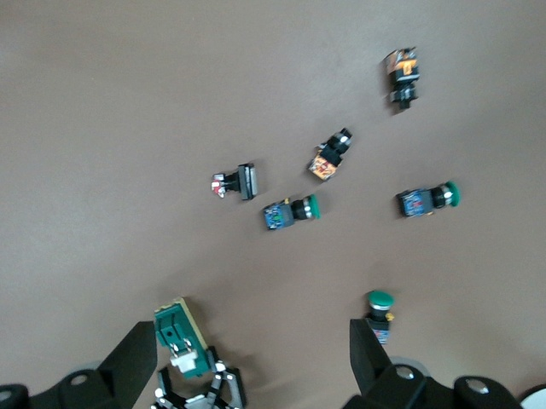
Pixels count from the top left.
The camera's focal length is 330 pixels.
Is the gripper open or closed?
It is open.
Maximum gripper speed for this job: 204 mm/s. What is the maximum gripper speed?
204 mm/s
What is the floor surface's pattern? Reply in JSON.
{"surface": "floor", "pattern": "plain"}
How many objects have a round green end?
There are three objects with a round green end.
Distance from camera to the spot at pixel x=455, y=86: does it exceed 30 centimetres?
Yes.
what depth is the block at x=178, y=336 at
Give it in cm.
About 48.8 centimetres.
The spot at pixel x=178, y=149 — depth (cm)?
About 48.2 centimetres.
